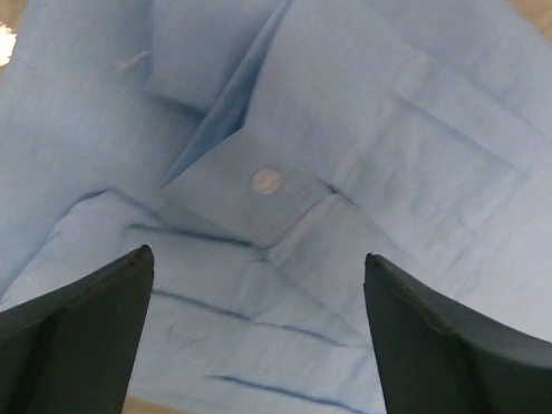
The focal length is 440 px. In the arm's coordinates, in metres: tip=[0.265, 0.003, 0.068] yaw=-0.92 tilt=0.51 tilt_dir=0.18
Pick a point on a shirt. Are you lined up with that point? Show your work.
Shirt: pixel (422, 162)
Going straight down, the gripper lands at: (233, 198)
Error right in the picture ~ 0.090 m
Error up in the picture ~ 0.012 m
Picture right, in the arm's axes = (cos(yaw), sin(yaw)) = (cos(-0.92), sin(-0.92)) = (0.606, -0.796)
Picture up, in the arm's axes = (-sin(yaw), cos(yaw)) = (0.796, 0.606)
Move = error right * picture right + error up * picture up = 0.090 * (0.606, -0.796) + 0.012 * (0.796, 0.606) = (0.064, -0.064) m
Target = tip + move = (0.265, 0.003) + (0.064, -0.064) = (0.329, -0.061) m
Length of the move = sqrt(0.064**2 + (-0.064)**2) = 0.091 m
Lined up (within 0.02 m)? 0.091 >= 0.02, so no
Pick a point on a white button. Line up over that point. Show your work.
White button: pixel (268, 180)
Going straight down, the gripper lands at: (233, 198)
Error right in the picture ~ 0.015 m
Error up in the picture ~ 0.007 m
Picture right, in the arm's axes = (cos(yaw), sin(yaw)) = (cos(-0.92), sin(-0.92)) = (0.606, -0.796)
Picture up, in the arm's axes = (-sin(yaw), cos(yaw)) = (0.796, 0.606)
Move = error right * picture right + error up * picture up = 0.015 * (0.606, -0.796) + 0.007 * (0.796, 0.606) = (0.015, -0.008) m
Target = tip + move = (0.265, 0.003) + (0.015, -0.008) = (0.280, -0.005) m
Length of the move = sqrt(0.015**2 + (-0.008)**2) = 0.017 m
Already lined up (within 0.02 m)? 0.017 < 0.02, so yes
